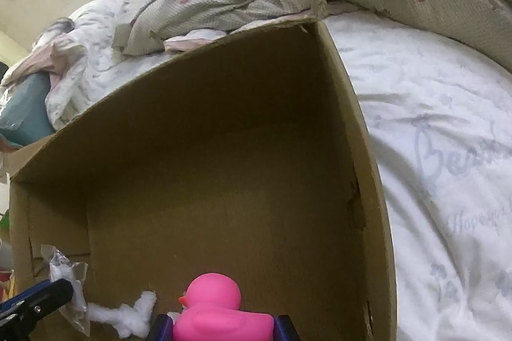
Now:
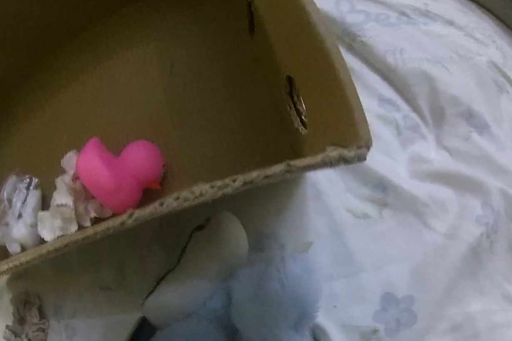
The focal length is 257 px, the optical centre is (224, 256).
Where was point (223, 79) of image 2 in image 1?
[319, 249]
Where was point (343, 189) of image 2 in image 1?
out of view
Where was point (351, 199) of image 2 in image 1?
out of view
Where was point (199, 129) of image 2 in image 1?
[296, 290]
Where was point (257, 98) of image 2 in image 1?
[343, 272]
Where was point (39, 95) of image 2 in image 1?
[145, 200]
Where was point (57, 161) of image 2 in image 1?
[167, 275]
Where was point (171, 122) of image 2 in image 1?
[274, 279]
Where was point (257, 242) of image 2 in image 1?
out of view
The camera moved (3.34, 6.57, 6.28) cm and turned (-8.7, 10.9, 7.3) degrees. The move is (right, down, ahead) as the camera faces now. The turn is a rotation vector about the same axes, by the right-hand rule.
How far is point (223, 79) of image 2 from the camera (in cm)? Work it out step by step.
In image 1: (319, 249)
Lens distortion: too large to triangulate
Estimated depth: about 12.7 cm
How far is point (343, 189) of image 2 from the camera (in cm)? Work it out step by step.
In image 1: out of view, so can't triangulate
Estimated depth: about 12.4 cm
